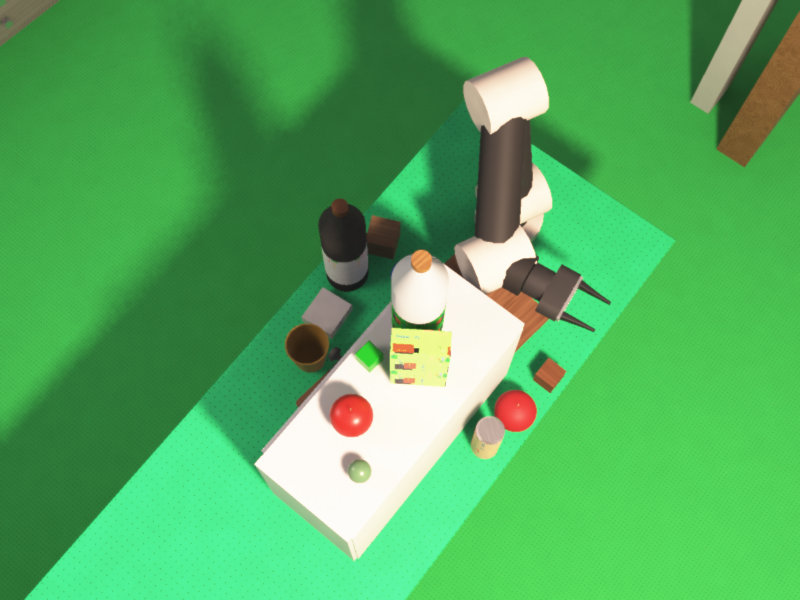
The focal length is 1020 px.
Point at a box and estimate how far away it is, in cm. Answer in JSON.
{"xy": [327, 312], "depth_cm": 203.5}
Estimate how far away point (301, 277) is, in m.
2.750
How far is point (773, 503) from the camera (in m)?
2.542
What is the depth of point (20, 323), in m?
2.700
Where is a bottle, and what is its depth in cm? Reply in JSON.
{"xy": [344, 246], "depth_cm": 186.6}
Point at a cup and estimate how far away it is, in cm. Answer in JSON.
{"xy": [307, 347], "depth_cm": 203.5}
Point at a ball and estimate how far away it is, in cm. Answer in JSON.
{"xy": [359, 471], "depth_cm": 163.3}
